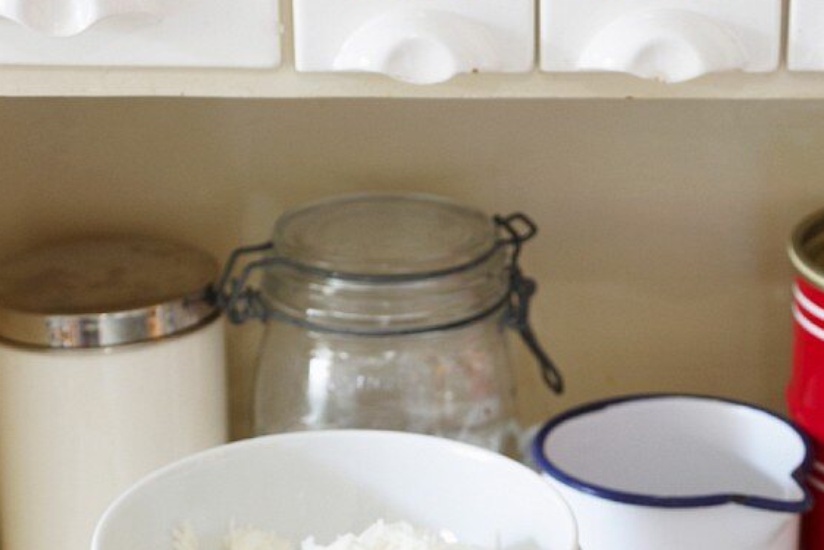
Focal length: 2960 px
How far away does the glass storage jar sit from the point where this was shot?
Roughly 1108 millimetres.
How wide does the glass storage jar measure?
118 millimetres wide.
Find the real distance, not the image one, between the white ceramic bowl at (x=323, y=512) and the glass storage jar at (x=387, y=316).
91 millimetres
